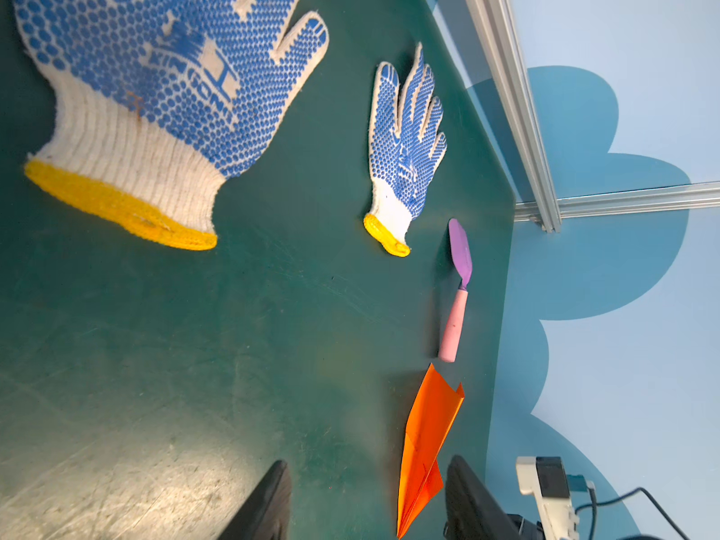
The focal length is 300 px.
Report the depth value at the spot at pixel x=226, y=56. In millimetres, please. about 186 millimetres
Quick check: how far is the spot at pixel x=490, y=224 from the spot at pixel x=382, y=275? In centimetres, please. about 38.1 centimetres
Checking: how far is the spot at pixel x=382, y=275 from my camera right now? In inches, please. about 12.9 inches
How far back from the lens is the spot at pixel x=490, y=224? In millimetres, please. about 608 millimetres
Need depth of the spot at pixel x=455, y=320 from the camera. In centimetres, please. about 42.5 centimetres
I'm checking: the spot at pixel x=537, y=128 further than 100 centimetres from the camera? no
